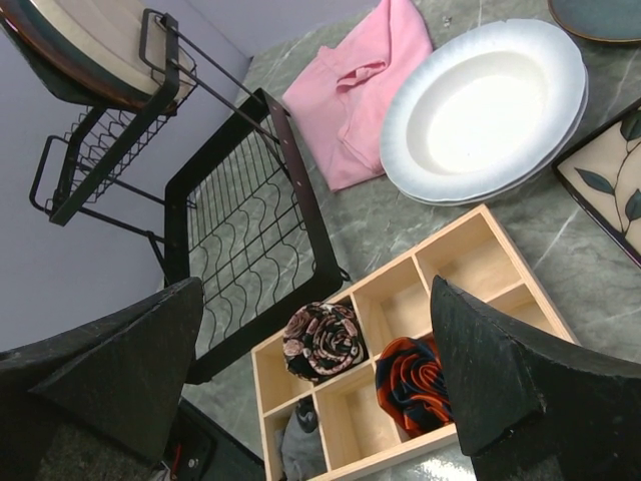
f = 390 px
> how much do we shift the wrist sideways to center the fingers on the black floral plate at pixel x=599, y=170
Give it in inches. Roughly is fine. Return JSON. Positive means left.
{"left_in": -9}
> Which side would I find the wooden tray at pixel x=471, y=253 on relative to my fingers, left or right? Return JSON.
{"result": "right"}
> How far forward of the tool tip is the black floral plate at pixel x=599, y=170, along the tool axis (inches)? Roughly is fine. Return JSON.
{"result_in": 7}
> How far must the end effector move forward until its tips are level with the wooden tray at pixel x=471, y=253 (inches)? Roughly is fine. Return JSON.
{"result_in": 6}
